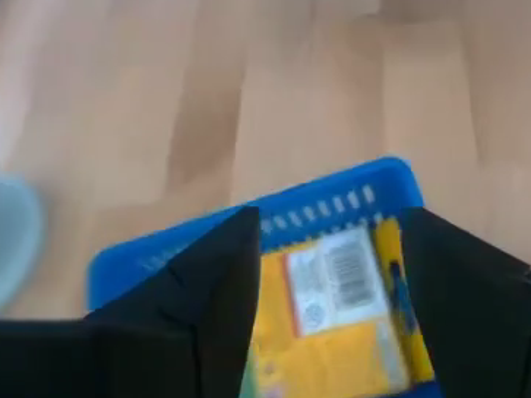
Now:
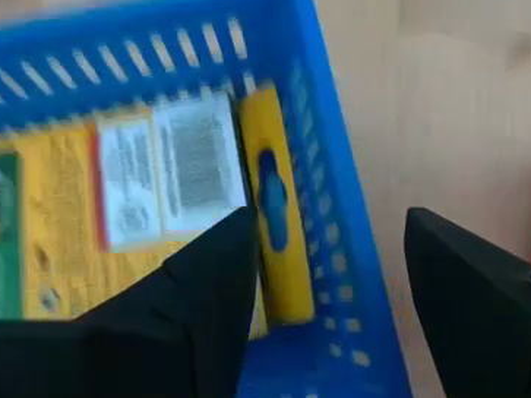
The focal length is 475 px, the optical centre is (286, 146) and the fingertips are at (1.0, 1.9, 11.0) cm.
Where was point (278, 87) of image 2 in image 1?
[396, 220]
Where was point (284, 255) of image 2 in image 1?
[414, 334]
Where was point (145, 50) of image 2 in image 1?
[312, 208]
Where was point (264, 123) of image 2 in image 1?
[390, 243]
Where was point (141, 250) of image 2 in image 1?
[320, 335]
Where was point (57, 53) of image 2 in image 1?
[263, 216]
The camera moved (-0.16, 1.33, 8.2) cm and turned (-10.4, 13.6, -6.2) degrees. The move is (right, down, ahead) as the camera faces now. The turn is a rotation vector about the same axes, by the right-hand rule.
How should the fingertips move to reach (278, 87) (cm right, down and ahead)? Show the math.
Match in image 1: (396, 220)
Lens distortion: small
With the camera's turn undone = (396, 220) rotated by (10.4, -13.6, 6.2) degrees = (277, 137)
Parallax in y = 137 - 87 = 50 px
Pixels from centre = 137 - 146 = -9 px
Depth = (focal length * move down - pixels from centre * move ahead) / parallax = (475 * 1.33 - (-9) * 8.2) / 50 = (631.75 - (-73.8)) / 50 = 705.55 / 50 = 14.1 cm
Right of the camera = (x - centre x) * depth / focal length = (278 - 286) * 14.1 / 475 = -0.2 cm
Down from the camera = (y - centre y) * depth / focal length = (87 - 146) * 14.1 / 475 = -1.8 cm
Offset = (right, down, depth) - fingertips = (-0.2, -1.8, 14.1) - (1.0, 1.9, 11.0) = (-1.2, -3.7, 3.1) cm
Is that point where the fingertips would close? no
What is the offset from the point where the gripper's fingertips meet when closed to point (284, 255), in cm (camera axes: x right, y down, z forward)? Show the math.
Match in image 1: (414, 334)
Lens distortion: small
With the camera's turn undone = (414, 334) rotated by (10.4, -13.6, 6.2) degrees = (280, 242)
Parallax in y = 242 - 255 = -13 px
Pixels from centre = 242 - 146 = 96 px
Depth = (focal length * move down - pixels from centre * move ahead) / parallax = (475 * 1.33 - 96 * 8.2) / (-13) = (631.75 - 787.2) / (-13) = -155.45 / (-13) = 12.0 cm
Right of the camera = (x - centre x) * depth / focal length = (284 - 286) * 12.0 / 475 = -0.1 cm
Down from the camera = (y - centre y) * depth / focal length = (255 - 146) * 12.0 / 475 = 2.8 cm
Offset = (right, down, depth) - fingertips = (-0.1, 2.8, 12.0) - (1.0, 1.9, 11.0) = (-1.1, 0.9, 1.0) cm
Is that point where the fingertips would close? maybe
